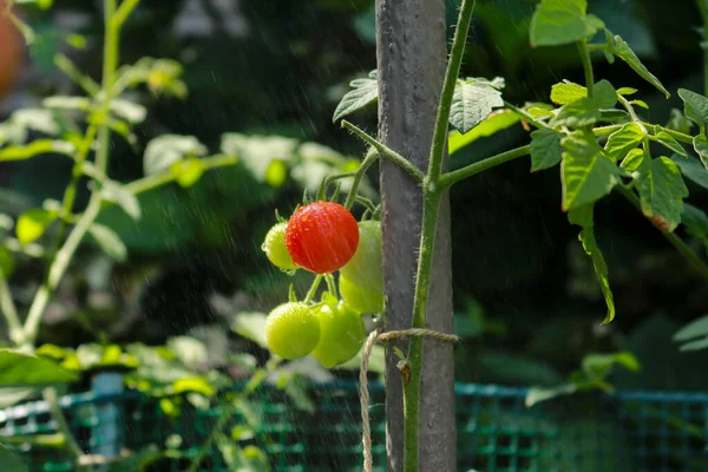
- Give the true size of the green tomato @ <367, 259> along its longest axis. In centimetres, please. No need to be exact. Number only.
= 3
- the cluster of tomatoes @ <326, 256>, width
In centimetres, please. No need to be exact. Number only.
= 5
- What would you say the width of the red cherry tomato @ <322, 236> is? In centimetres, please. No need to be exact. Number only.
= 3
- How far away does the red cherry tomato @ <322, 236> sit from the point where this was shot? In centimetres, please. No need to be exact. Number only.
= 59
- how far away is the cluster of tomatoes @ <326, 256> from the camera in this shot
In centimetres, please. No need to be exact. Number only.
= 60
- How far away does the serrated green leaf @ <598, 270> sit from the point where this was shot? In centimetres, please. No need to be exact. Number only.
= 55
